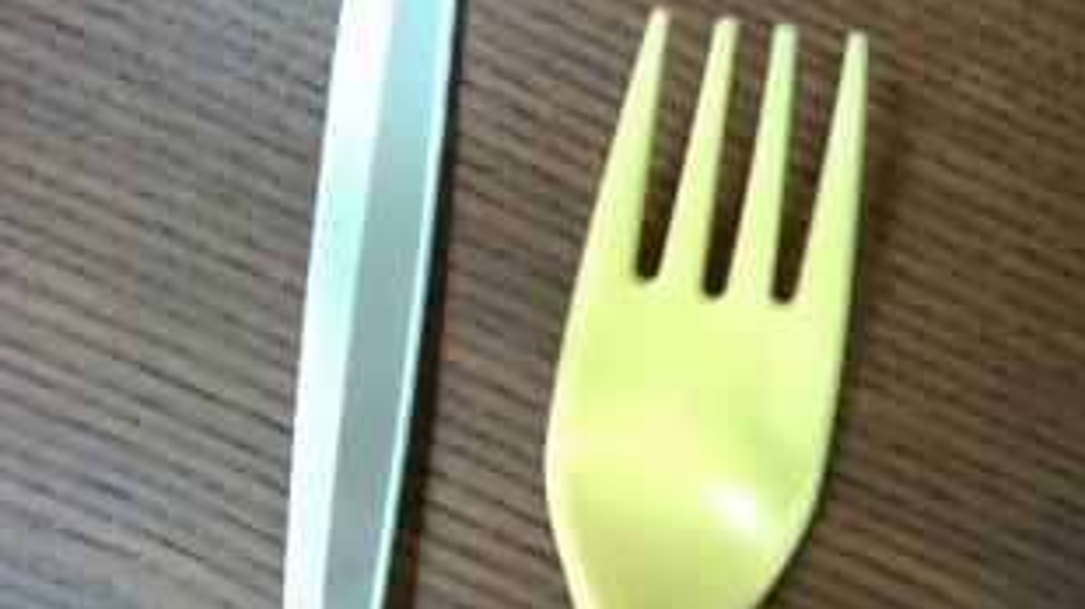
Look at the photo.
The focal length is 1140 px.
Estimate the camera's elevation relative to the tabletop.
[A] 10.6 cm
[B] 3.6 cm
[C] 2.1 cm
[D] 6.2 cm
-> A
